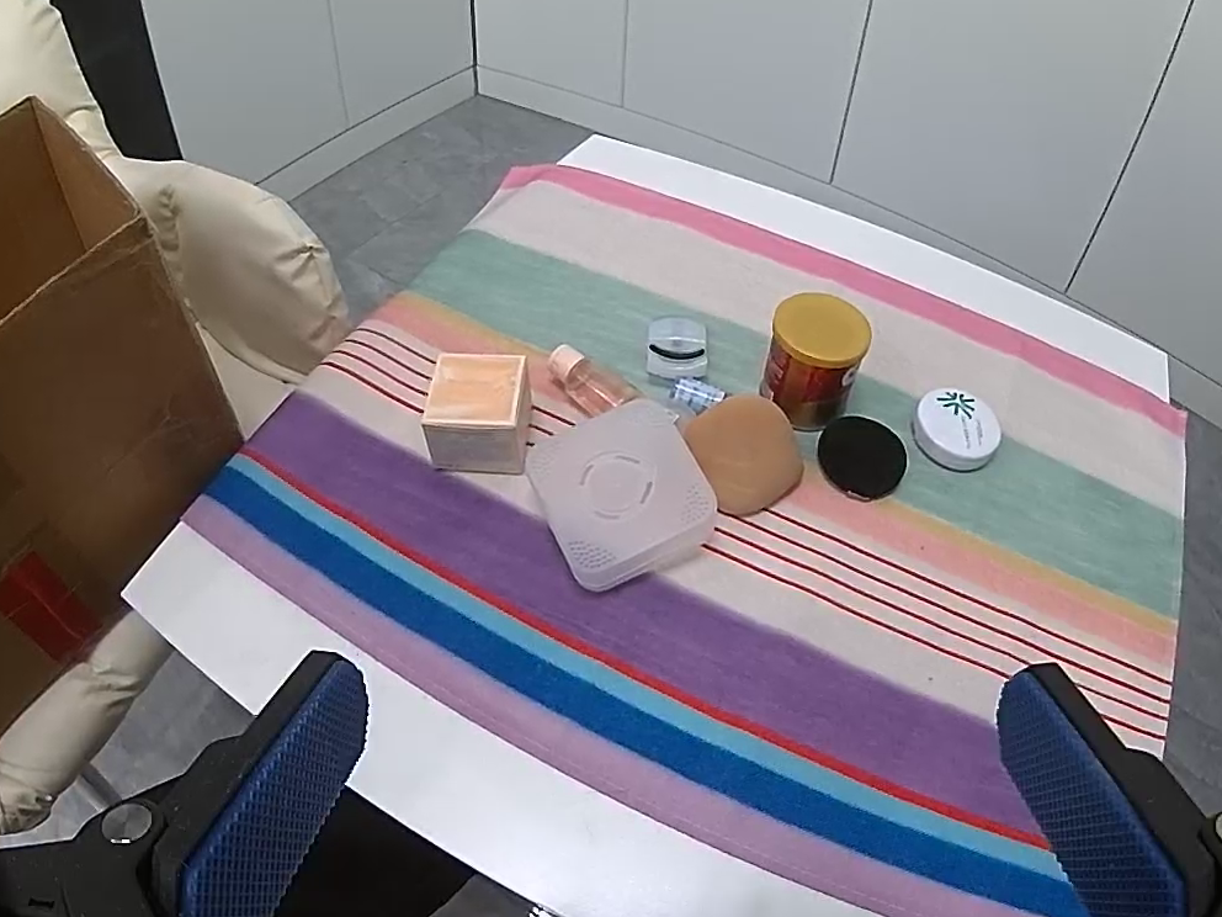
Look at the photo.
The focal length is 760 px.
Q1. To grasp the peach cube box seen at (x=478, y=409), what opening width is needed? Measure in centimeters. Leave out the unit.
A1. 5.7

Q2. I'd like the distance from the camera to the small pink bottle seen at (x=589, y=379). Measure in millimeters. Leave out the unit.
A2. 451

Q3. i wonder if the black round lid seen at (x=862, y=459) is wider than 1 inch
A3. Yes

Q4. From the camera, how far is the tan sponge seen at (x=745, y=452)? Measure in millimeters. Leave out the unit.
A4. 411

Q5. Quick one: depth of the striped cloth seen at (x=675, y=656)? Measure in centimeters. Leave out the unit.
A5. 35.8

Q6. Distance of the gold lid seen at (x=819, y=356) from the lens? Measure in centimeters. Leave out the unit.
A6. 40.9

